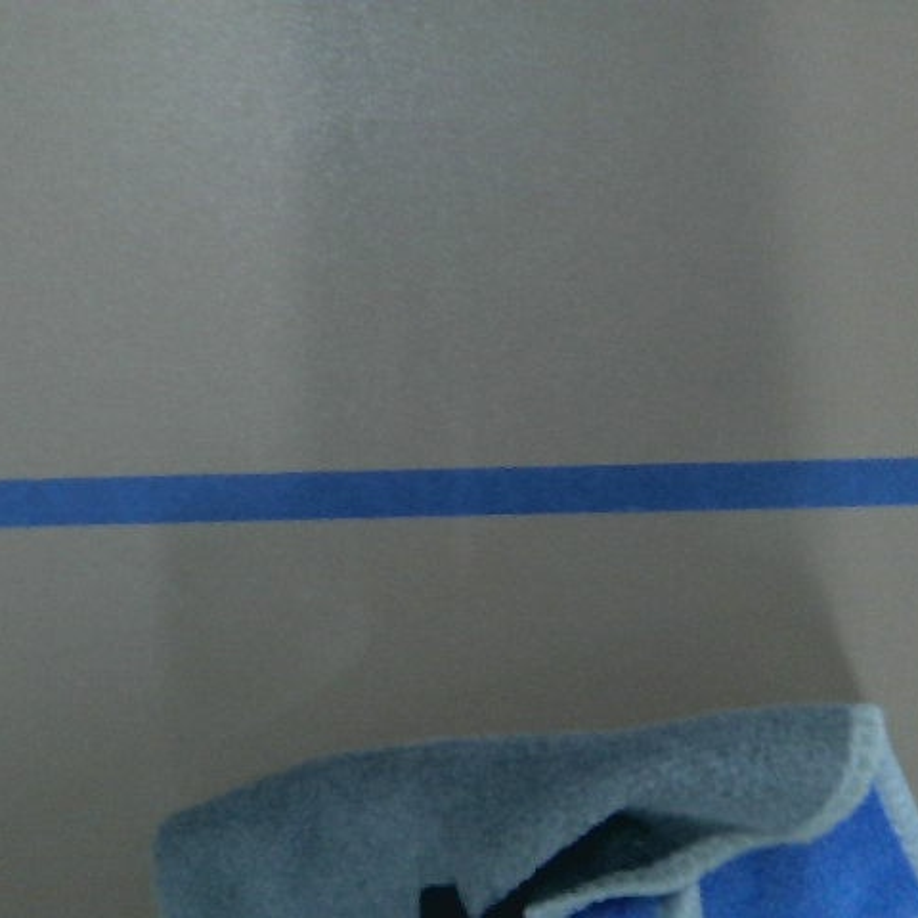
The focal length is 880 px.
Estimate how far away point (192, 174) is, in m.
0.19
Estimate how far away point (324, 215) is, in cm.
19.1
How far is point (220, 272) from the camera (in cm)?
19.0
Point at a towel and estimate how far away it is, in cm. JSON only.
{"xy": [773, 811], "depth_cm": 17.2}
